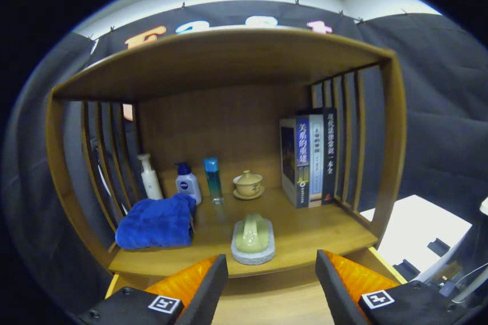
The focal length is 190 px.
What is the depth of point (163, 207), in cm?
37.2
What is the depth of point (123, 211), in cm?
33.5
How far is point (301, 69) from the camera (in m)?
0.338
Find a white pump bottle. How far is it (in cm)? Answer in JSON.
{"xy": [150, 177], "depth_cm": 44.1}
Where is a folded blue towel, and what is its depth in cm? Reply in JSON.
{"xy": [157, 222], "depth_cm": 31.0}
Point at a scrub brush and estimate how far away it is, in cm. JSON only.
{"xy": [254, 240], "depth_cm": 28.9}
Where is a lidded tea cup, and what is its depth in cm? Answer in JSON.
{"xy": [247, 185], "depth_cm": 51.1}
